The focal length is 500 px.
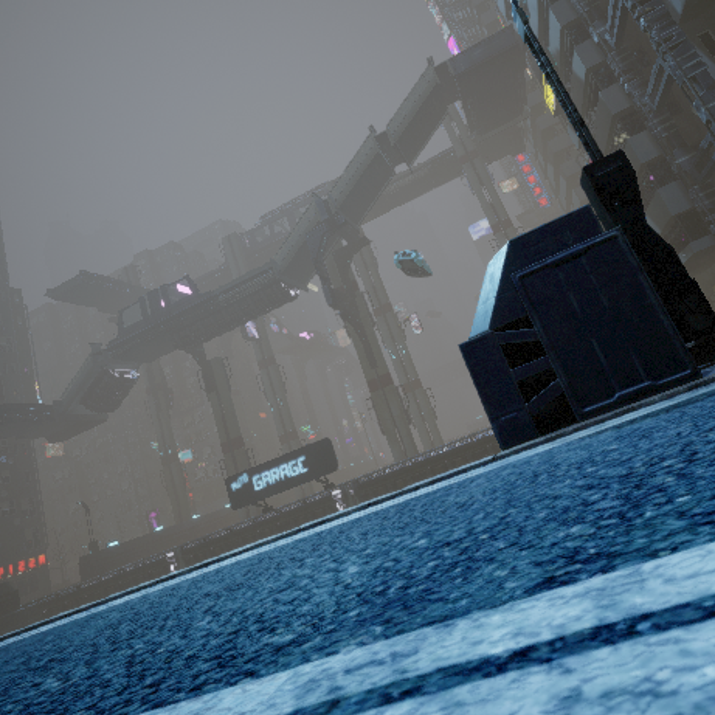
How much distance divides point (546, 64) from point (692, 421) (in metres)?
6.70

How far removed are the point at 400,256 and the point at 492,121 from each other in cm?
2344

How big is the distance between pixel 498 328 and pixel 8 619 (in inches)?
1825

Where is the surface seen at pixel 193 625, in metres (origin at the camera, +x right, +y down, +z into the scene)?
(-0.61, 1.00, 2.07)

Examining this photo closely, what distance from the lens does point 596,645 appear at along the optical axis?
67cm

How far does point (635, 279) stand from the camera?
466cm

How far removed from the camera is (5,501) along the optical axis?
51625mm

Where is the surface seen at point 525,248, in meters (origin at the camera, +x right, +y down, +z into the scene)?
(1.80, -1.18, 5.08)

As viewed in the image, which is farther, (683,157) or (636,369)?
(683,157)

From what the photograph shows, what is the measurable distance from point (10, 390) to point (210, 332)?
2786cm

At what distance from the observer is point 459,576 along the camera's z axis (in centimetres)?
125

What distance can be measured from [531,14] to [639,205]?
29959 mm

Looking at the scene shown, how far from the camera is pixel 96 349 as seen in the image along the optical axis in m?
47.4

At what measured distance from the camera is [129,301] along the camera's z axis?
63378 mm

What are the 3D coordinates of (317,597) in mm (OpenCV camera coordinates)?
(-116, 739, 1663)

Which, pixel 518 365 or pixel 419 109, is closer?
pixel 518 365

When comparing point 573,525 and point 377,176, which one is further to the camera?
point 377,176

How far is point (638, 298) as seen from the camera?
15.2ft

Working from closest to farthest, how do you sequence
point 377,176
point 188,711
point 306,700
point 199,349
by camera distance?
point 306,700, point 188,711, point 377,176, point 199,349

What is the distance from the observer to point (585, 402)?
4.77 m

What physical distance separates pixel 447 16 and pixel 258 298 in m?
50.9

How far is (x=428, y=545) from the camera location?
178 cm

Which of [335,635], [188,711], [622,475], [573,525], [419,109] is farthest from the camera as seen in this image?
[419,109]
